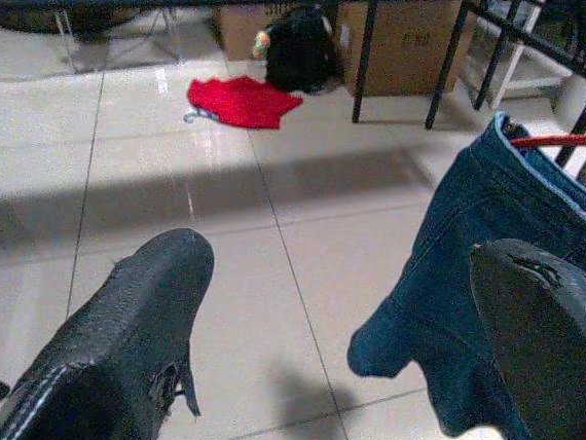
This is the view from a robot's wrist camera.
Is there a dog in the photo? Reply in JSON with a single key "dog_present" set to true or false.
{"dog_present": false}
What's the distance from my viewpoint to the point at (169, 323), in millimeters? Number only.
78
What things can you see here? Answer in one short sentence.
I can see two dark gripper fingers, a blue denim garment, a red cloth, a black bag-like item, cardboard boxes, black metal bars and a tiled floor.
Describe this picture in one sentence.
A gripper with two dark fingers is held above a shiny tiled floor, with a denim garment on the right and a red cloth lying near some cardboard boxes in the background.
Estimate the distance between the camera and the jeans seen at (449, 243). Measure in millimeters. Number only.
365
